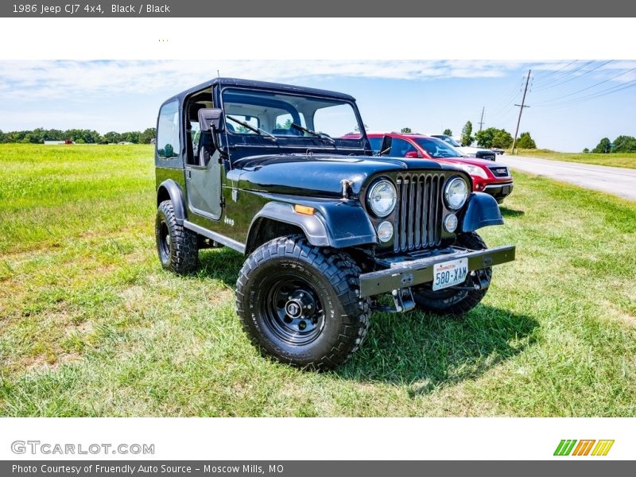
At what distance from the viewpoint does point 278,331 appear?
2.76m

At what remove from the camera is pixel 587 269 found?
4.81 metres

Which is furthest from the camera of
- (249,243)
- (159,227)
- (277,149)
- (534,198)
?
(534,198)

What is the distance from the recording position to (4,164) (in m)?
16.0

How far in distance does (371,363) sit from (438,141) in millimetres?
7258

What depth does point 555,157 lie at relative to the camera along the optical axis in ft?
146

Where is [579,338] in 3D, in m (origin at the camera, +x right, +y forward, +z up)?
(1.94, 3.07, -0.74)

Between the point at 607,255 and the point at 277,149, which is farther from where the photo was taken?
the point at 607,255

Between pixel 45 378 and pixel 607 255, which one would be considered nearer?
pixel 45 378

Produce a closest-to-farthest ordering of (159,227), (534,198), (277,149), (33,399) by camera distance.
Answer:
(33,399) → (277,149) → (159,227) → (534,198)

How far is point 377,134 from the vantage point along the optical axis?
8.97 meters

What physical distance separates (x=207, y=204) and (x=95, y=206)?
6301 millimetres

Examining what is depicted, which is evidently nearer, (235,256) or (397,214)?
(397,214)

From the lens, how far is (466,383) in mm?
2539

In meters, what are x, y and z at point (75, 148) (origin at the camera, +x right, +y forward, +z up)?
(-16.72, 28.72, 6.23)

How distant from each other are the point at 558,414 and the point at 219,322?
7.77ft

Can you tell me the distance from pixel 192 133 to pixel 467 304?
3.12 m

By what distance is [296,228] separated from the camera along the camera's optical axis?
2.82 meters

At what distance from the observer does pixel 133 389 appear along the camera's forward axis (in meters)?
2.47

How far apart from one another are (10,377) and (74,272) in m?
2.15

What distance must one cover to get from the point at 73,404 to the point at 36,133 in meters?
29.1

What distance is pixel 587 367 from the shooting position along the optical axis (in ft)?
8.71

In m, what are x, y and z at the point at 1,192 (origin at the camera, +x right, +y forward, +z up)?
(-7.79, 10.23, 1.12)
